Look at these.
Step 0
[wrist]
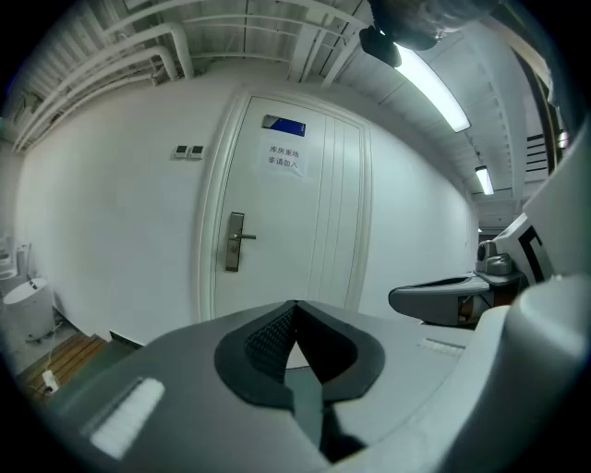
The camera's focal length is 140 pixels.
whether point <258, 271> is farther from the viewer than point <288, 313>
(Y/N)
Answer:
Y
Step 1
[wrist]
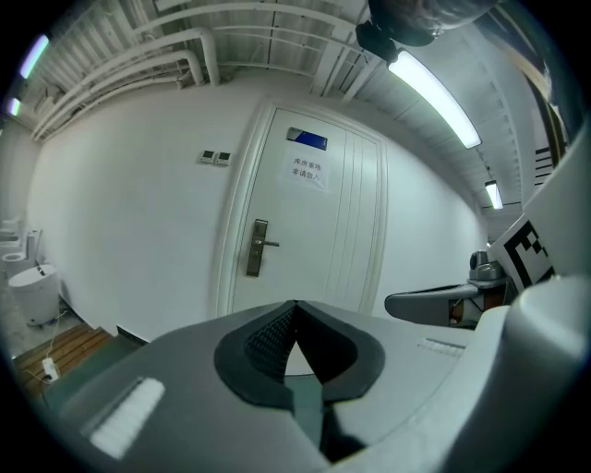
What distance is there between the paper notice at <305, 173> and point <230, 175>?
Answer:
46.3 centimeters or so.
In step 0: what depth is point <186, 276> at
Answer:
Roughly 65.3 centimeters.
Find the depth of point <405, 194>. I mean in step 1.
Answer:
The depth is 102.9 centimeters.
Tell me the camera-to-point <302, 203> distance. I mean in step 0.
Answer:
Roughly 83.0 centimeters from the viewpoint.
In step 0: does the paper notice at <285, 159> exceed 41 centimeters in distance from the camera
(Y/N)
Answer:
Y
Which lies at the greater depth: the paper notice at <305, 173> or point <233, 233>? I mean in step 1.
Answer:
The paper notice at <305, 173>, it's more distant.
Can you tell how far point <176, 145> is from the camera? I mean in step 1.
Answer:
The camera is 67.6 centimeters from point <176, 145>.
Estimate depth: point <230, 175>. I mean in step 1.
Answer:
Roughly 75.3 centimeters.
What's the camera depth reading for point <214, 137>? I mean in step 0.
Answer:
Estimated at 67.3 centimeters.
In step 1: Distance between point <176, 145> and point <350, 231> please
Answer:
About 133.0 centimeters, straight-line.
